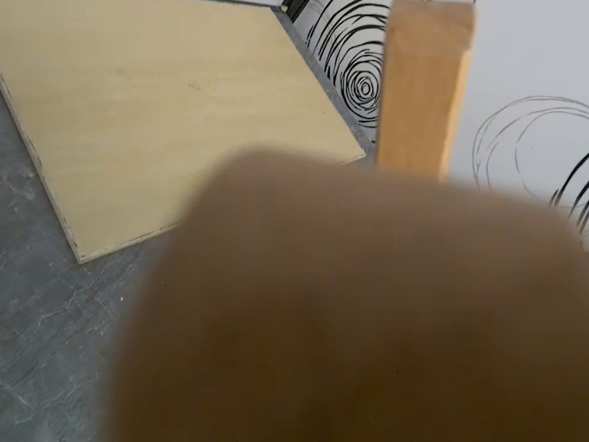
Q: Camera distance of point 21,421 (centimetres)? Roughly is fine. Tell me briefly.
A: 27cm.
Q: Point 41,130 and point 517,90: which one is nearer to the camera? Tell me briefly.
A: Point 41,130, it seems.
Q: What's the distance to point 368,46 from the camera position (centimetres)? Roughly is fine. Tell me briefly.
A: About 71cm.
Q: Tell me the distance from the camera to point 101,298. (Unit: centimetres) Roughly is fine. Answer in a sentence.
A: The camera is 33cm from point 101,298.
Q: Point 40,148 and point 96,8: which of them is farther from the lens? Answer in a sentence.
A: Point 96,8 is farther.
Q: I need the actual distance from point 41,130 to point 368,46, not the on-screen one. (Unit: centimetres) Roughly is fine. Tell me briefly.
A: Somewhere around 55cm.
